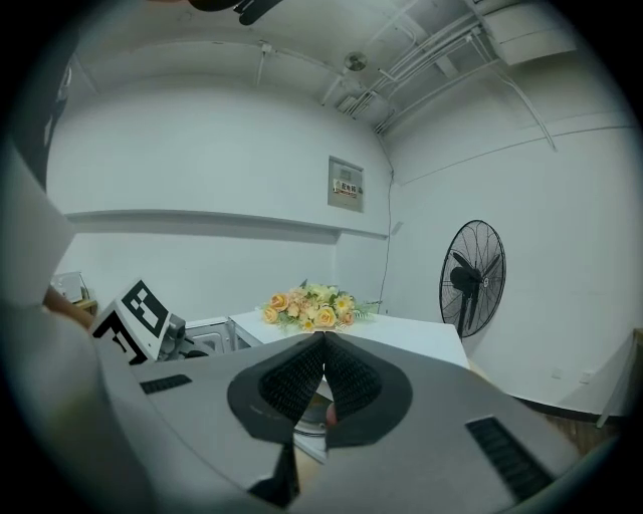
pixel (292, 284) observed depth (meters): 1.39
proximity winner pixel (293, 225) vs pixel (242, 199): pixel (242, 199)
extra camera distance pixel (358, 147) compared to pixel (305, 155) (meters): 0.30
measured distance pixel (293, 225) to pixel (305, 155) (meters): 0.70
pixel (454, 322) depth (from camera) (meters): 0.85
